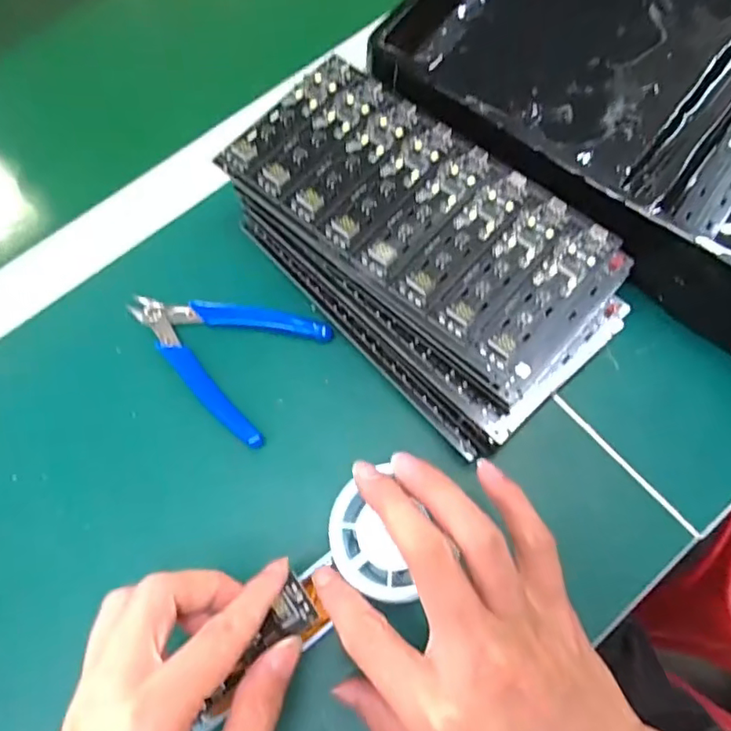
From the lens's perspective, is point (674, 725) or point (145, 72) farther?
point (145, 72)

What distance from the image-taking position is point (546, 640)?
219 millimetres

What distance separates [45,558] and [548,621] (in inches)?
10.38

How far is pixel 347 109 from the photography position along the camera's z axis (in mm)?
325

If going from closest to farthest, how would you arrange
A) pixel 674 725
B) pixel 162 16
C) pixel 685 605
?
pixel 674 725, pixel 162 16, pixel 685 605

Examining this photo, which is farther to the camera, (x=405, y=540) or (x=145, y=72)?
(x=145, y=72)

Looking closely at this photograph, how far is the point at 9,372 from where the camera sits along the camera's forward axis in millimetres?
352

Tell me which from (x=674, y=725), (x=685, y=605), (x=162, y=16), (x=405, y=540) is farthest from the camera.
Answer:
(x=685, y=605)

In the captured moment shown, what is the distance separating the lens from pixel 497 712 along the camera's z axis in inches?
7.71

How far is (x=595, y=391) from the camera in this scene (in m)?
0.334

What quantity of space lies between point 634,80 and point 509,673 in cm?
38.5

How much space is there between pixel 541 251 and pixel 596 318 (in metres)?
0.045

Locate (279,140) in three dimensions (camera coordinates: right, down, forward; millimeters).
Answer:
(-48, -124, 319)

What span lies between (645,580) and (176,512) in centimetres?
25.2

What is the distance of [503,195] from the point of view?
11.86 inches

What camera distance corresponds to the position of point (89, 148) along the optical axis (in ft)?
1.664

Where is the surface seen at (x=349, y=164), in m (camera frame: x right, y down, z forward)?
(-0.009, -0.109, 0.313)

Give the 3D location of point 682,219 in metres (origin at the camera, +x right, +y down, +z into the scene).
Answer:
(0.176, -0.081, 0.320)

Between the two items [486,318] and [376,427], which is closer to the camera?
[486,318]

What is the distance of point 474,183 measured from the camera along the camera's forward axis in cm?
30.6

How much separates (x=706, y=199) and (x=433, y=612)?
269 mm

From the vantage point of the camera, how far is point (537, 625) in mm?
221

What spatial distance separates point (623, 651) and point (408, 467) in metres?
0.306
